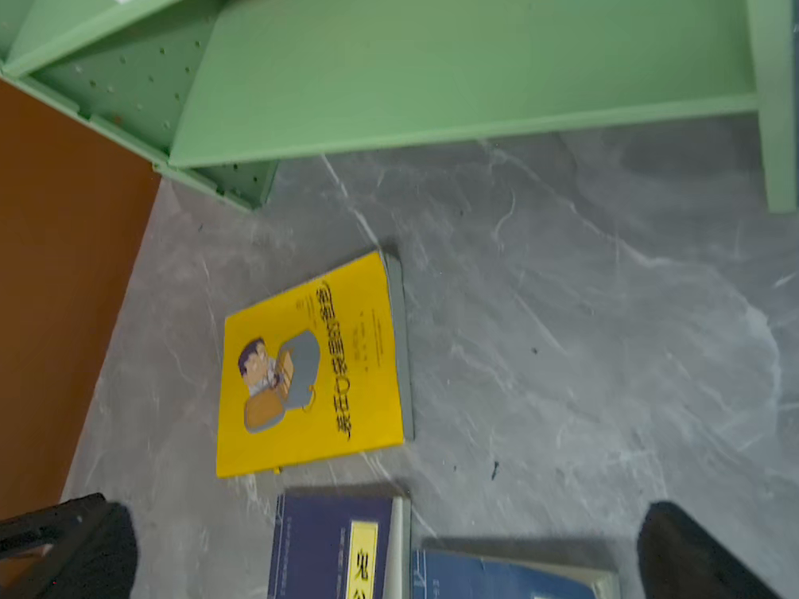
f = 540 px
Measured across, the yellow cartoon book comes to 14.7 centimetres.
